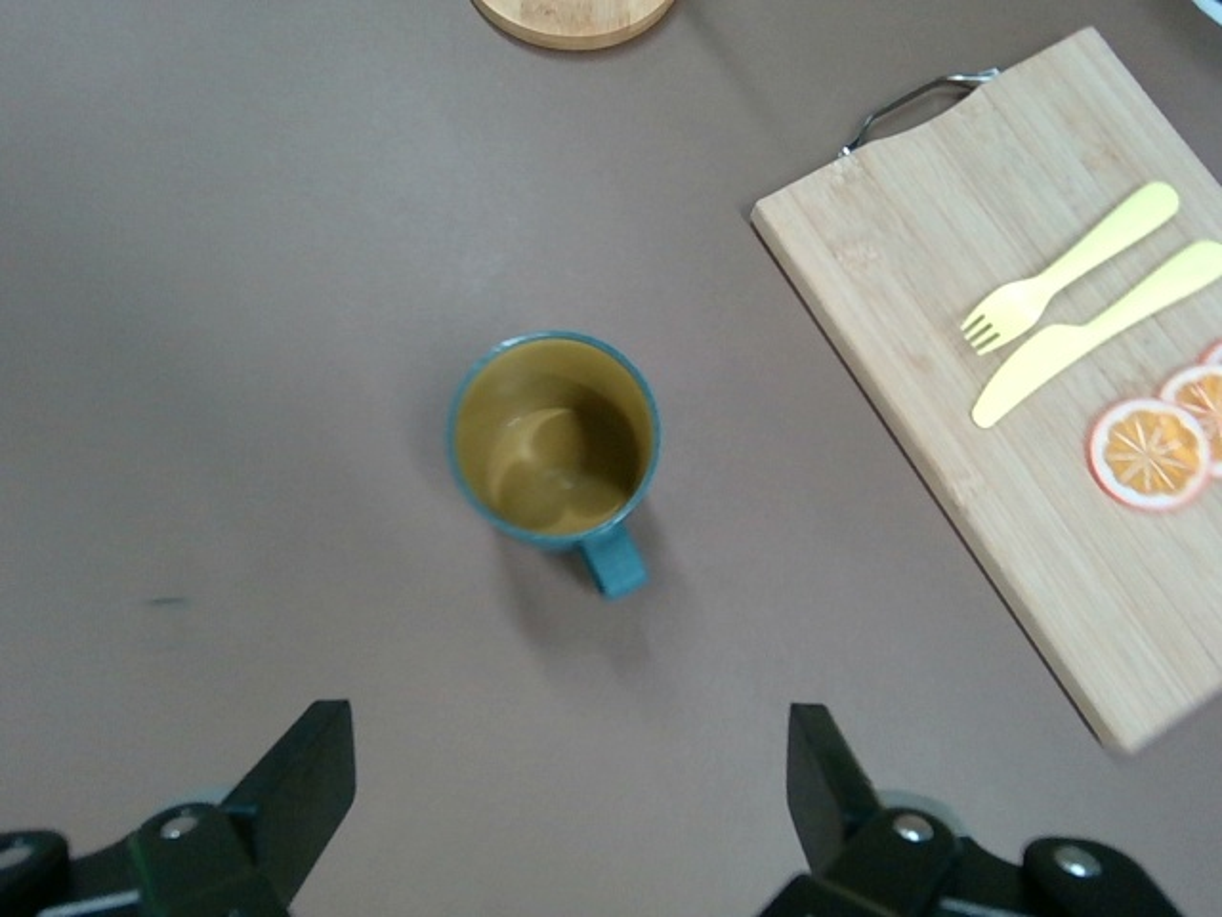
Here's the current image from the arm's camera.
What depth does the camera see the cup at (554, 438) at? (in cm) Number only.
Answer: 38.1
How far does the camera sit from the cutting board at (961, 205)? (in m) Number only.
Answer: 0.403
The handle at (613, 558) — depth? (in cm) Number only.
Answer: 29.8
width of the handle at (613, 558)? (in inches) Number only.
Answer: 0.8
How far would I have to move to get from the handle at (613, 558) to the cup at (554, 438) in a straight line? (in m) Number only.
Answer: 0.102
